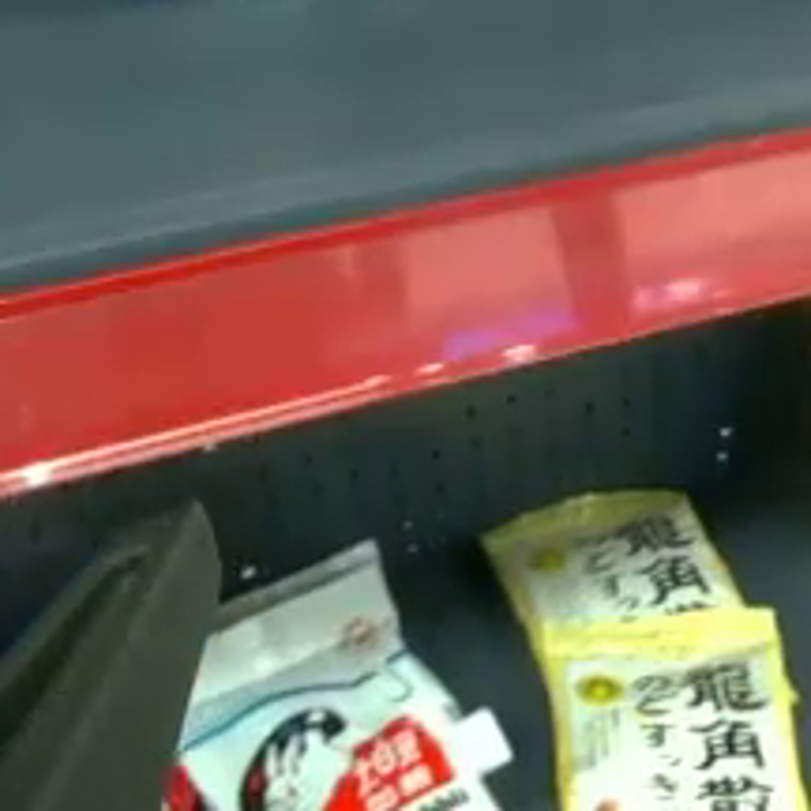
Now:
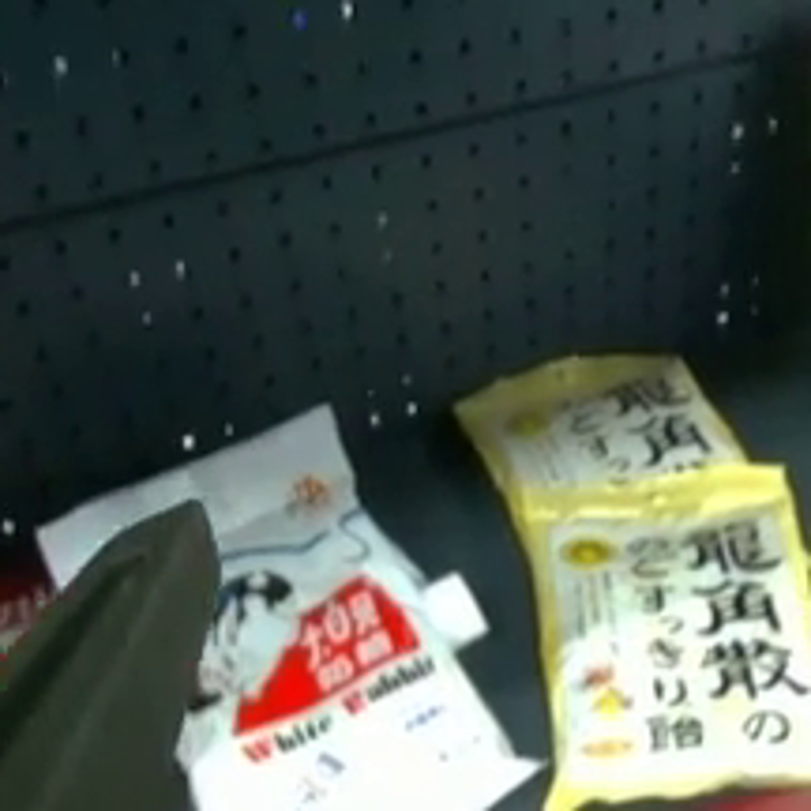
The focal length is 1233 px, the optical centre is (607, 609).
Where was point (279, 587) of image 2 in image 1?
[334, 722]
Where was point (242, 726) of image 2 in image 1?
out of view
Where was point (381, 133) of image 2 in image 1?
hidden
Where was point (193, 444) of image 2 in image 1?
[253, 574]
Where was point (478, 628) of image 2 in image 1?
[504, 756]
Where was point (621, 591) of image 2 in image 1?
[628, 727]
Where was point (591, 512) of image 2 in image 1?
[603, 648]
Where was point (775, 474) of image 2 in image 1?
[765, 617]
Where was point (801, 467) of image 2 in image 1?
[789, 610]
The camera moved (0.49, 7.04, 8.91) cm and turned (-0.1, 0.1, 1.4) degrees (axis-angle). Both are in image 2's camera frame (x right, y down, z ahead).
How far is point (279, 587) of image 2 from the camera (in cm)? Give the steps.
Match in image 1: (334, 722)
Lens distortion: small
Without the rotation = (334, 722) rotated by (0.1, -0.1, -1.4) degrees = (335, 727)
Disparity in y = 727 − 587 = 140 px
Pixels from centre = 727 − 609 = 118 px
Depth = (focal length × move down − pixels from centre × move ahead) ÷ disparity = (1233 × 7.04 − 118 × 8.91) ÷ 140 = (8680.32 − 1051.38) ÷ 140 = 7628.94 ÷ 140 = 54.5 cm
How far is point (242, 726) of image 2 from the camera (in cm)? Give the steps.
Match in image 1: out of view, so can't triangulate
Estimated depth ≈ 50.3 cm
